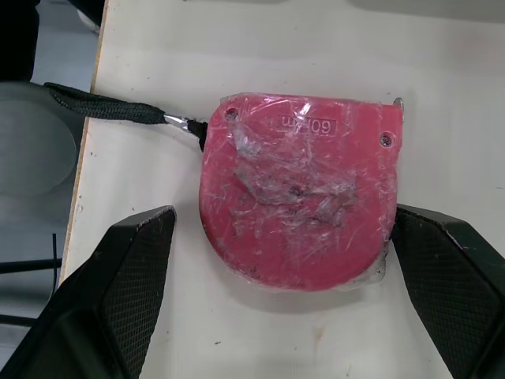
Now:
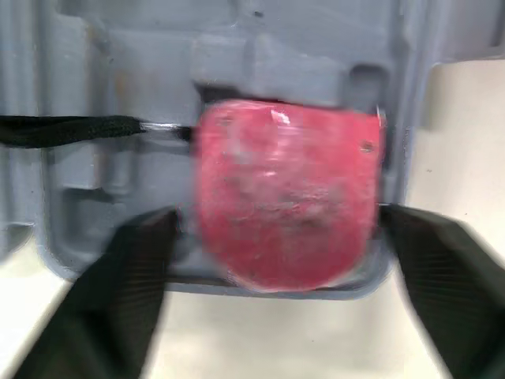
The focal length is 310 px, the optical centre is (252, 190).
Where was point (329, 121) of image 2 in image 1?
moved
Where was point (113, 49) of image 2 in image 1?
out of view
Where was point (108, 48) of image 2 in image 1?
out of view
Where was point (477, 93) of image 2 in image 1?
out of view
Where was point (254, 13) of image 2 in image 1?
out of view
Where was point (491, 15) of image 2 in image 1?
out of view
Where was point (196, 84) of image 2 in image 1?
out of view
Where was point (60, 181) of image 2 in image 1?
out of view
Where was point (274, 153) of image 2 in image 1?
moved
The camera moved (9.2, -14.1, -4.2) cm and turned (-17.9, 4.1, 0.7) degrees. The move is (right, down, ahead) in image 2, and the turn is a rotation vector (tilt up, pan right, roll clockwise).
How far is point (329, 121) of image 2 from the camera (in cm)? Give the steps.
Match in image 1: it moved, so can't triangulate
Depth ≈ 8.7 cm
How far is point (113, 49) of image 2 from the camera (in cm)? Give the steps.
Match in image 1: out of view, so can't triangulate
Depth ≈ 9.6 cm
